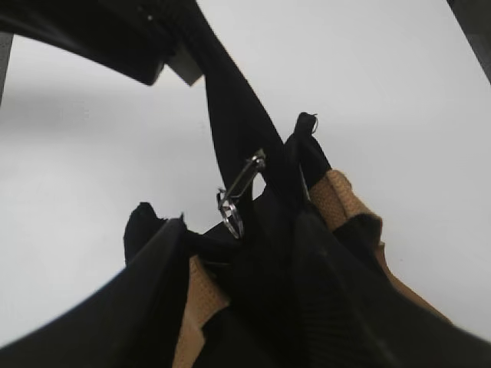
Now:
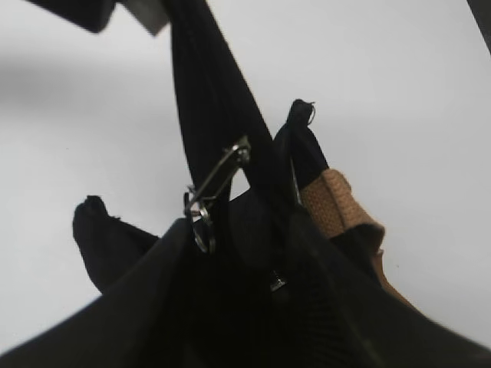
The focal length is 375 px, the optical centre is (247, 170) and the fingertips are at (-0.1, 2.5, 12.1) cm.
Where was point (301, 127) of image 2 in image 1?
[306, 135]
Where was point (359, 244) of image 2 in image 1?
[360, 233]
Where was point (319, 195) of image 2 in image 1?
[325, 193]
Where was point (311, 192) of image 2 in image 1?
[318, 190]
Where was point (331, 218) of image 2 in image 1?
[335, 211]
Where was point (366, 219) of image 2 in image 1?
[364, 210]
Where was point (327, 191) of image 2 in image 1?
[331, 188]
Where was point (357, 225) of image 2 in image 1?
[356, 215]
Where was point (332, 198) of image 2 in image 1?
[335, 193]
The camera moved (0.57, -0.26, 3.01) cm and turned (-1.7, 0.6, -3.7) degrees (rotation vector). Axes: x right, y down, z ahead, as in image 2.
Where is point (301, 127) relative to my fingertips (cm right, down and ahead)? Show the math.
In image 1: (306, 135)
Lens distortion: small
With the camera's turn undone = (306, 135) rotated by (1.7, -0.6, 3.7) degrees = (305, 128)
Parallax in x = 305 − 301 = 4 px, too small to triangulate
Estimated depth ≈ 17.0 cm
Right of the camera = (x − centre x) × depth ÷ focal length = (301 − 247) × 17.0 ÷ 375 = 2.4 cm
Down from the camera = (y − centre y) × depth ÷ focal length = (127 − 170) × 17.0 ÷ 375 = -1.9 cm
Offset = (right, down, depth) − fingertips = (2.4, -1.9, 17.0) − (-0.1, 2.5, 12.1) = (2.5, -4.4, 4.9) cm
If I closed now, would that point be between the fingertips? no
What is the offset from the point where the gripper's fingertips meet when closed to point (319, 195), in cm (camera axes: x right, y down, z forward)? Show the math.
In image 1: (325, 193)
Lens distortion: small
With the camera's turn undone = (325, 193) rotated by (1.7, -0.6, 3.7) degrees = (320, 187)
Parallax in y = 187 − 195 = -8 px, too small to triangulate
Estimated depth ≈ 16.5 cm
Right of the camera = (x − centre x) × depth ÷ focal length = (319 − 247) × 16.5 ÷ 375 = 3.2 cm
Down from the camera = (y − centre y) × depth ÷ focal length = (195 − 170) × 16.5 ÷ 375 = 1.1 cm
Offset = (right, down, depth) − fingertips = (3.2, 1.1, 16.5) − (-0.1, 2.5, 12.1) = (3.3, -1.4, 4.4) cm
If I closed now, would that point be between the fingertips? no
